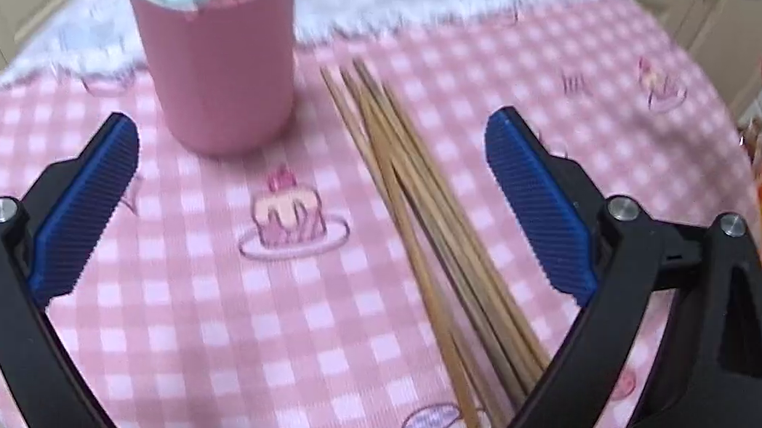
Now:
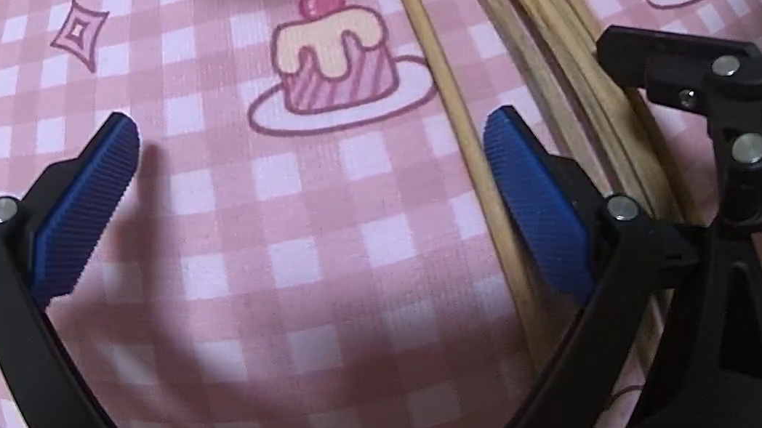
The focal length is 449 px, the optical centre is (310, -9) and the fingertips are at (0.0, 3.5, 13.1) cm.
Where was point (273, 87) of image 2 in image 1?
[253, 232]
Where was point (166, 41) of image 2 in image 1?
[184, 198]
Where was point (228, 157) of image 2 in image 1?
[227, 271]
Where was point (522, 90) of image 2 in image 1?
[398, 239]
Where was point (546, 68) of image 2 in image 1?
[416, 225]
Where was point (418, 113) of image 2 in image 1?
[337, 249]
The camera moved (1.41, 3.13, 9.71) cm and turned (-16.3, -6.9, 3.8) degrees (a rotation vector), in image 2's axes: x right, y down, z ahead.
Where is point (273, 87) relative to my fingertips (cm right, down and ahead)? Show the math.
Match in image 1: (253, 232)
Lens distortion: too large to triangulate
Estimated depth: about 12.9 cm
Right of the camera = (x - centre x) * depth / focal length = (273 - 310) * 12.9 / 449 = -1.1 cm
Down from the camera = (y - centre y) * depth / focal length = (87 - (-9)) * 12.9 / 449 = 2.8 cm
From the fingertips = (right, down, depth) - fingertips = (-1.1, 2.8, 12.9) - (0.0, 3.5, 13.1) = (-1.1, -0.7, -0.2) cm
Between the fingers? yes
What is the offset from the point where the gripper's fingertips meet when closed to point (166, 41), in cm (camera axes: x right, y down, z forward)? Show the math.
Match in image 1: (184, 198)
Lens distortion: too large to triangulate
Estimated depth: about 14.2 cm
Right of the camera: about -4.8 cm
Down from the camera: about 1.6 cm
From the fingertips = (right, down, depth) - fingertips = (-4.8, 1.6, 14.2) - (0.0, 3.5, 13.1) = (-4.8, -1.9, 1.1) cm
Between the fingers? no
